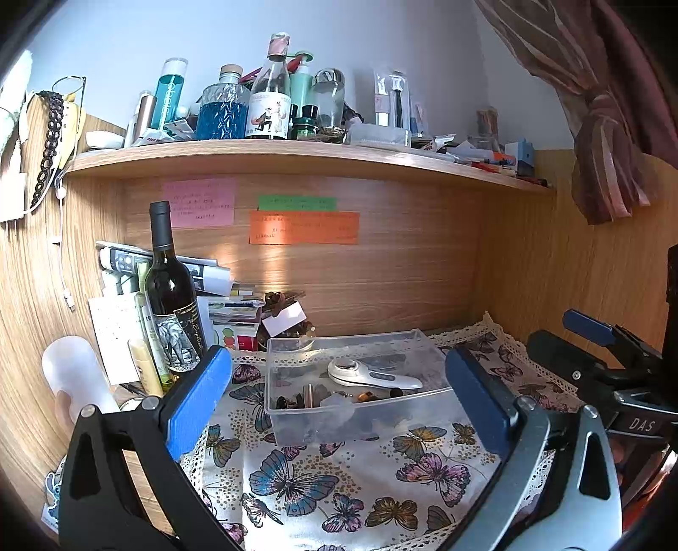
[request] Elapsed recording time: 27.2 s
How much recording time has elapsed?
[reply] The elapsed recording time is 27.2 seconds.
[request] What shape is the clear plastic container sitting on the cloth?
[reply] The clear plastic container is rectangular.
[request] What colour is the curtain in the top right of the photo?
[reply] The curtain is a brownish purple with lighter stripes.
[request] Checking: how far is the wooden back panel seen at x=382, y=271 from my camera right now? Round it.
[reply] 53 centimeters
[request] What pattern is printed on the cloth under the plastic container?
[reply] Colourful butterflies
